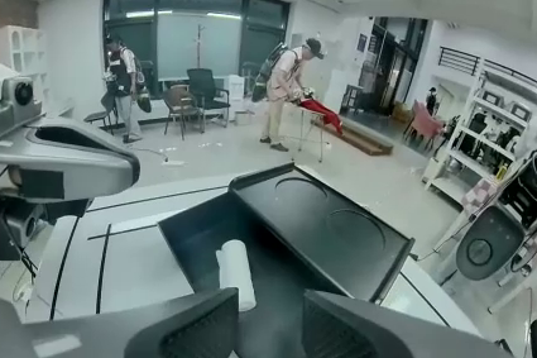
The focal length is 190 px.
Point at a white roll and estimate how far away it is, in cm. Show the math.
Position in the image: (234, 275)
Endpoints: (220, 279), (250, 273)
Size in pixels = sqrt((250 - 220)^2 + (279 - 273)^2) = 31 px
Real size ≈ 3.7 cm
Depth = focal length * real size / size in pixels = 190 * 3.7 / 31 = 22.7 cm
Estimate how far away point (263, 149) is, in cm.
268.7
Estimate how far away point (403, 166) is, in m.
2.886
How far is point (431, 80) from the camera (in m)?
4.138
